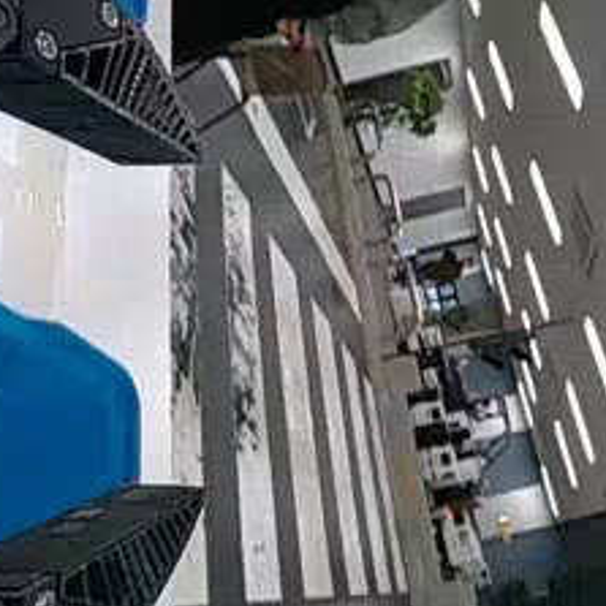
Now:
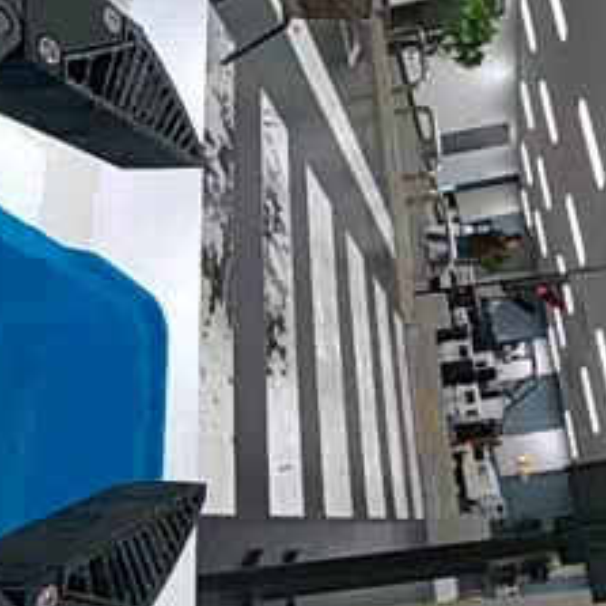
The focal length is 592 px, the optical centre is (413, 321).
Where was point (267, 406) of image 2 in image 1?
[239, 483]
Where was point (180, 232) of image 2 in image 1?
[149, 302]
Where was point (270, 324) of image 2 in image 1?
[238, 397]
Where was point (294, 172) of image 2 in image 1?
[257, 243]
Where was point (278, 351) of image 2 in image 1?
[248, 425]
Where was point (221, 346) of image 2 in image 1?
[189, 424]
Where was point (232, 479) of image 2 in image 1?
[204, 566]
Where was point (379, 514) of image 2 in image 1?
[360, 591]
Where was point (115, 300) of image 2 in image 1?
[83, 373]
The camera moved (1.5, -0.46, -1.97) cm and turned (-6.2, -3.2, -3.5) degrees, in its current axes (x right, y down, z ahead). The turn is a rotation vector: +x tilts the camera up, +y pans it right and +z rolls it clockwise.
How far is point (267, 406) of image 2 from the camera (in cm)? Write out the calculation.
Match in image 1: (239, 483)
Lens distortion: small
Corrected for the turn = (239, 483) rotated by (6.2, 3.2, 3.5) degrees = (271, 405)
Shift in x = 271 - 267 = 4 px, too small to triangulate
Estimated depth: about 257.3 cm
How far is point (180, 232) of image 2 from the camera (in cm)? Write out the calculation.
Match in image 1: (149, 302)
Lens distortion: small
Corrected for the turn = (149, 302) rotated by (6.2, 3.2, 3.5) degrees = (189, 224)
Shift in x = 189 - 180 = 9 px, too small to triangulate
Estimated depth: about 56.9 cm
